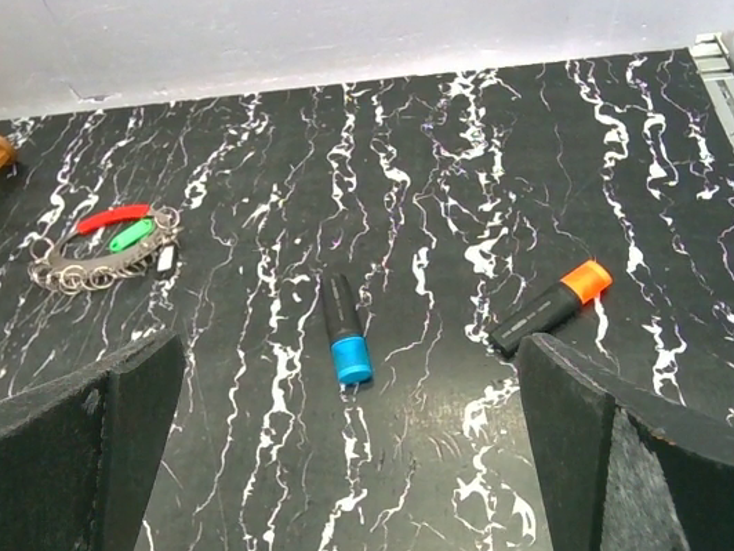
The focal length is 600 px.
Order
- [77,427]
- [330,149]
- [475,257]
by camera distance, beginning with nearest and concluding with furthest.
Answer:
[77,427] → [475,257] → [330,149]

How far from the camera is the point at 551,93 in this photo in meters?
0.642

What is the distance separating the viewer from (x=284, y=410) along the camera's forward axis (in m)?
0.459

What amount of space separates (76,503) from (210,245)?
0.507m

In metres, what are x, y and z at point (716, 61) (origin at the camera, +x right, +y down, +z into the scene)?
(0.378, -0.231, 0.632)

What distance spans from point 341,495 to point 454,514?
7.8 centimetres

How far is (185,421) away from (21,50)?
0.577 metres

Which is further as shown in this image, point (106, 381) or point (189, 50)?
point (189, 50)

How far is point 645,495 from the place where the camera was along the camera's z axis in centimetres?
8.1

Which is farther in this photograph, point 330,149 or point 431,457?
point 330,149

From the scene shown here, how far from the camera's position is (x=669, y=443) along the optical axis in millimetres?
76

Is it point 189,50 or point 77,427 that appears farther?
point 189,50

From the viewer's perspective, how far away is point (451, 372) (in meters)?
0.453

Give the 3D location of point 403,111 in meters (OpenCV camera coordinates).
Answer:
(0.041, -0.184, 0.670)

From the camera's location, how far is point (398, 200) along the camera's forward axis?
0.580m

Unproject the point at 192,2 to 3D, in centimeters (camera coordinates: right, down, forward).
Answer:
(-20.1, -31.5, 69.0)

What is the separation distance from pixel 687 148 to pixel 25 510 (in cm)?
60.6

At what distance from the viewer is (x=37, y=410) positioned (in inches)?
3.65

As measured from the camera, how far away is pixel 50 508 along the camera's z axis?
8.8cm

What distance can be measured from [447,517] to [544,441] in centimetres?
28.8

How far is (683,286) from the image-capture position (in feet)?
1.518

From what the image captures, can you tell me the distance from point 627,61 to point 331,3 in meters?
0.337

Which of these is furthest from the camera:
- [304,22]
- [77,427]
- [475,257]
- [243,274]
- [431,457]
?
[304,22]
